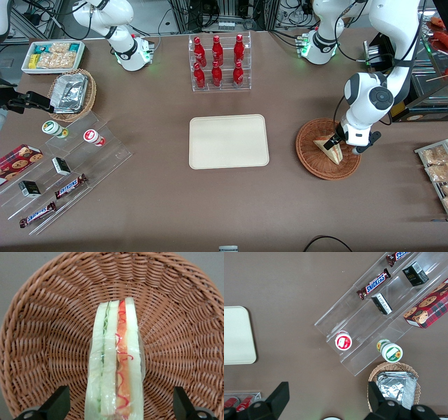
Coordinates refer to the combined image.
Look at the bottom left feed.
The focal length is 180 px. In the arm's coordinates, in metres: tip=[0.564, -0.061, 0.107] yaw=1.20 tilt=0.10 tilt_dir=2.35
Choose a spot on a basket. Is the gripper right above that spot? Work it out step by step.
Basket: at (194, 336)
Spot straight below the gripper: (122, 389)
Error right in the picture: about 0.100 m
Error up in the picture: about 0.040 m
Picture right, in the arm's axes = (cos(yaw), sin(yaw)) = (cos(1.20), sin(1.20)) = (0.362, 0.932)
Picture up, in the arm's axes = (-sin(yaw), cos(yaw)) = (-0.932, 0.362)
Move = error right * picture right + error up * picture up = 0.100 * (0.362, 0.932) + 0.040 * (-0.932, 0.362) = (-0.001, 0.108) m
Goal = tip + move = (0.564, -0.061) + (-0.001, 0.108) = (0.563, 0.047) m
Length of the move = sqrt((-0.001)^2 + 0.108^2) = 0.108 m
Lined up (within 0.02 m)? 0.108 >= 0.02, so no
